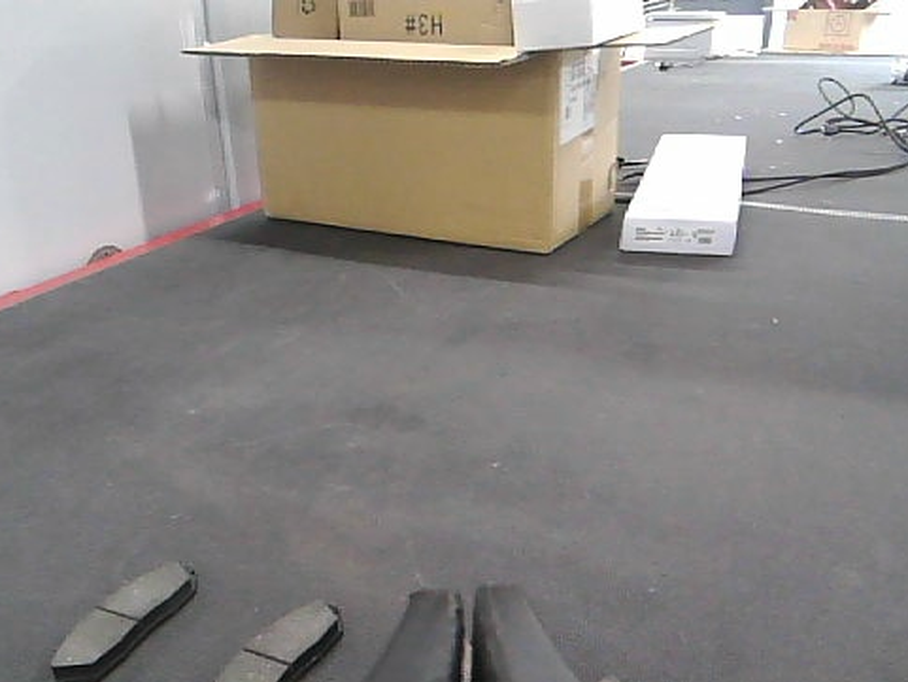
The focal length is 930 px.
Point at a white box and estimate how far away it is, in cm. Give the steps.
Pixel: (686, 203)
Edges: (636, 190), (741, 197)
Span in pixels = √((741 - 636)² + (197 - 190)²) = 105 px
Real span ≈ 13.9 cm
Depth = focal length × real span / span in pixels = 930 × 13.9 / 105 = 123.1 cm
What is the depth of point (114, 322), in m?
1.01
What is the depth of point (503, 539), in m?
0.62
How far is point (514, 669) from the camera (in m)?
0.10
